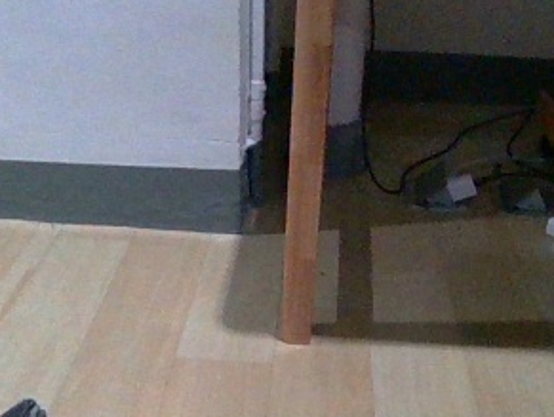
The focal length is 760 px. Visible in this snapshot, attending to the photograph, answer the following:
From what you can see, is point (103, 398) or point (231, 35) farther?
point (231, 35)

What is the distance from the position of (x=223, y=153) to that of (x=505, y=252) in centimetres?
47.1

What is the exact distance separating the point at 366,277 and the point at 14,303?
1.652 feet

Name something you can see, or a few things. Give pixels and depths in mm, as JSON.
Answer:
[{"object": "desk leg", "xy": [309, 96], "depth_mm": 833}]

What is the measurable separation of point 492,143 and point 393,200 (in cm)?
34.2

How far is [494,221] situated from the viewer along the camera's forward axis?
130.0cm

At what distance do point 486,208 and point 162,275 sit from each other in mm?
591

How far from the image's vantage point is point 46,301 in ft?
3.43

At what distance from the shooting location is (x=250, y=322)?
1.02m

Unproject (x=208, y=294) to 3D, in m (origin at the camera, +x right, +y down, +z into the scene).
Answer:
(-0.097, 0.122, 1.076)

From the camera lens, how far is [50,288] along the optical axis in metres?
1.08

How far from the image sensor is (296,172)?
86.5 cm

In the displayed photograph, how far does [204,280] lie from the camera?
3.634ft

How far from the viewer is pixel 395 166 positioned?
4.825ft

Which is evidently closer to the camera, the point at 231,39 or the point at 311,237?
the point at 311,237

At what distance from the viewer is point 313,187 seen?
871 mm

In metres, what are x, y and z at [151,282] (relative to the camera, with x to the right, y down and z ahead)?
(-0.182, 0.108, 1.098)
